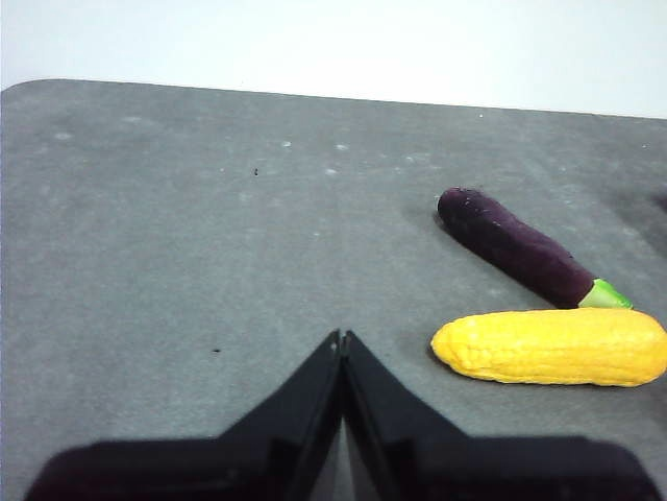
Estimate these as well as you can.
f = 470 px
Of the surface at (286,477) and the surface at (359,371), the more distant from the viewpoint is the surface at (359,371).
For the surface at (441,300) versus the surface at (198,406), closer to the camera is the surface at (198,406).
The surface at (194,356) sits 0.270 m from the camera.
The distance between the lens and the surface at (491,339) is 0.259 m.
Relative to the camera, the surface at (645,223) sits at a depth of 0.455 m.
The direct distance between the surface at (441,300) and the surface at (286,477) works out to 0.280 m.
